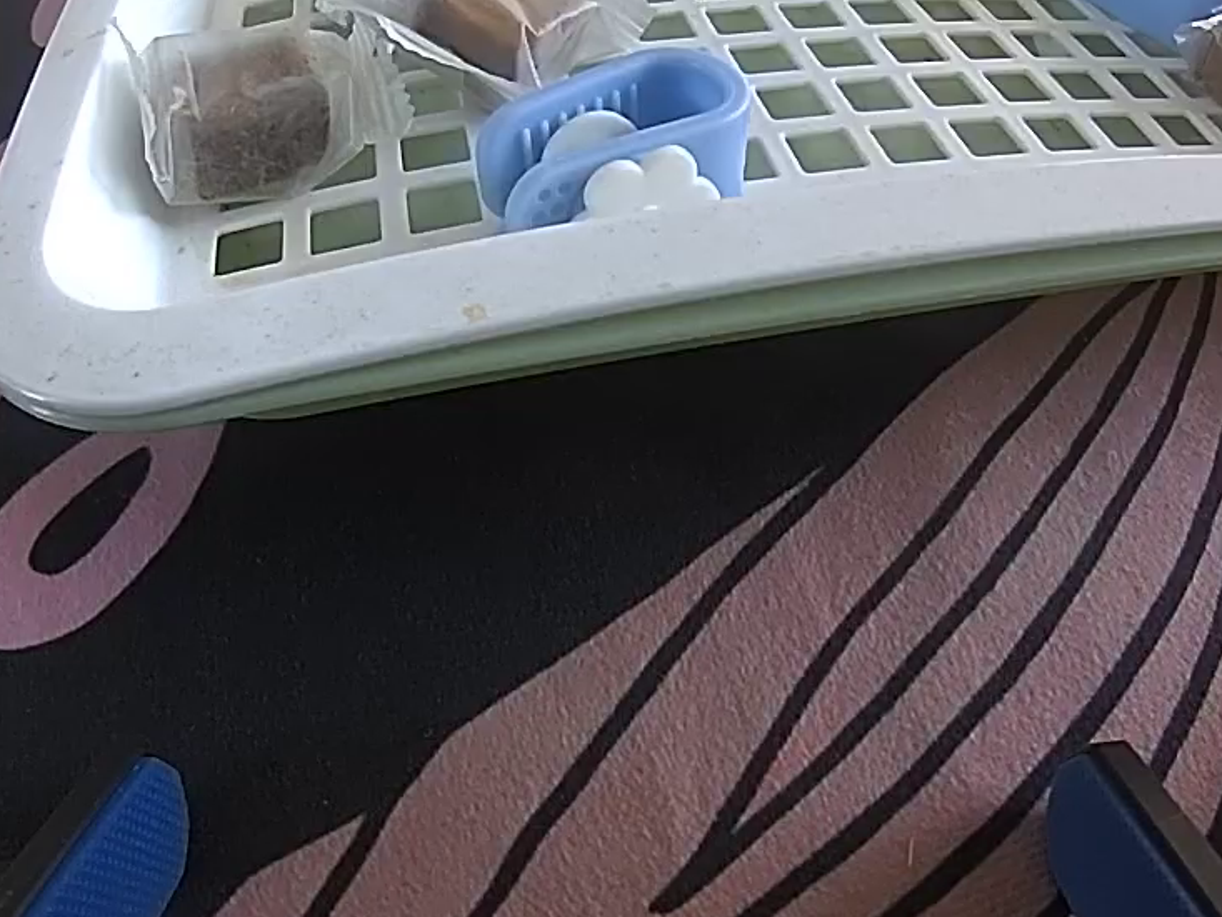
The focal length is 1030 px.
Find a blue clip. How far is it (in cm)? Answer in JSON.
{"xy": [682, 99], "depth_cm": 14.3}
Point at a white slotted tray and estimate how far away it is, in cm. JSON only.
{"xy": [959, 129], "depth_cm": 16.8}
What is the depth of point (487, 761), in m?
0.116
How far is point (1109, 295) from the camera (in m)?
0.161
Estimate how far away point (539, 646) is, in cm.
12.4
